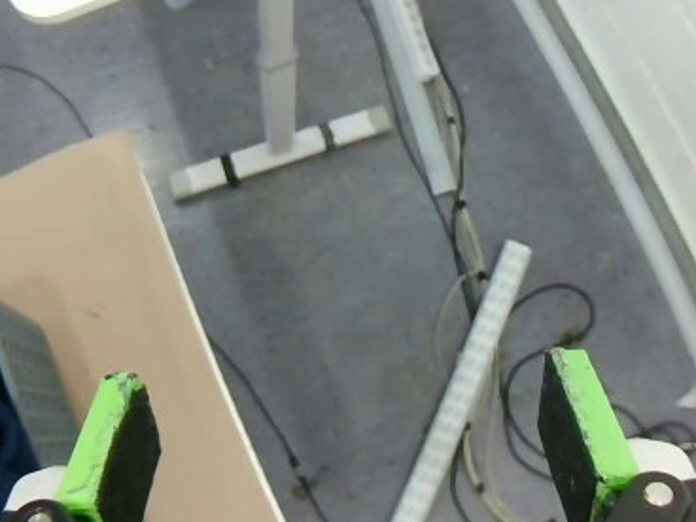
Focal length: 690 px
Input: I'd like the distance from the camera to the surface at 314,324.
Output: 1.45 m.
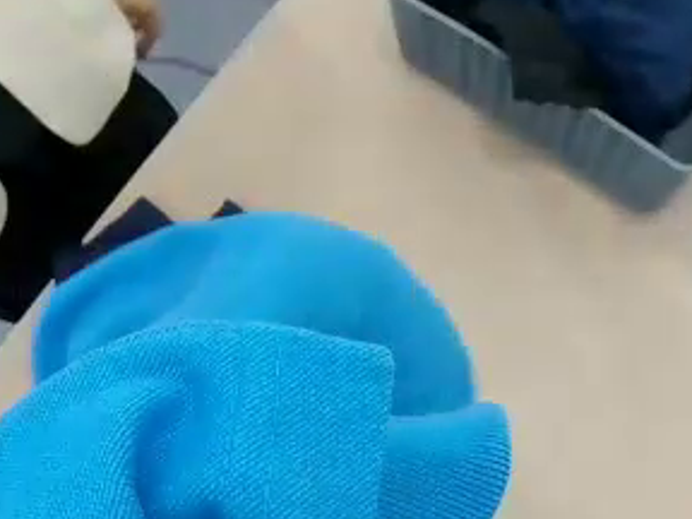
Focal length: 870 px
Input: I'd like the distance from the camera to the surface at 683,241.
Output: 0.74 m.
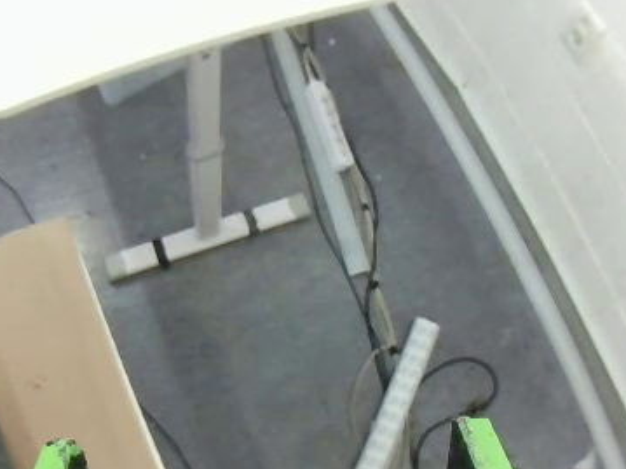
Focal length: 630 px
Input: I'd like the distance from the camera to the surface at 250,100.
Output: 1.69 m.
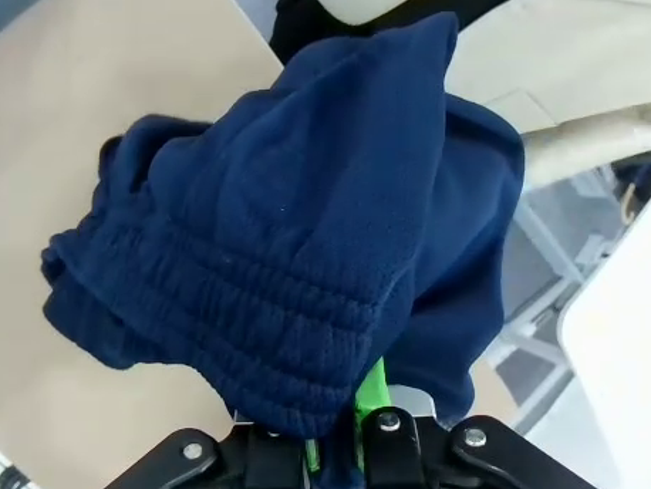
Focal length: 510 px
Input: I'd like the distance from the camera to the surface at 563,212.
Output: 1.92 m.
